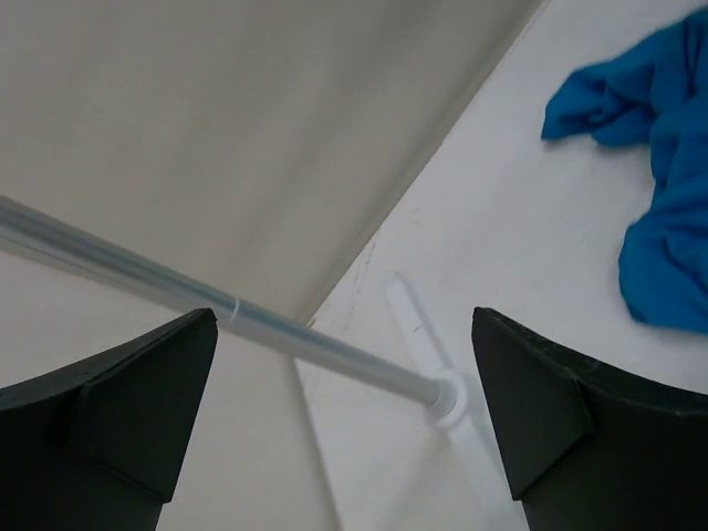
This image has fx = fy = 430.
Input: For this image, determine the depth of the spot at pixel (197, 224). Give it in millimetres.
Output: That's 580 millimetres.
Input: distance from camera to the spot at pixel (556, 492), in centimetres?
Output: The camera is 8.8 centimetres from the spot at pixel (556, 492).
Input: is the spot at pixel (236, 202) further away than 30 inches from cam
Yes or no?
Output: No.
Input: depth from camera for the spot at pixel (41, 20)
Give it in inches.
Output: That's 16.5 inches.
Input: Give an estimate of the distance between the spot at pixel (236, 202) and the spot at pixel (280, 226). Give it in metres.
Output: roughly 0.072 metres
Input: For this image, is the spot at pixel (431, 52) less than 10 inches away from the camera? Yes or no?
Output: No.
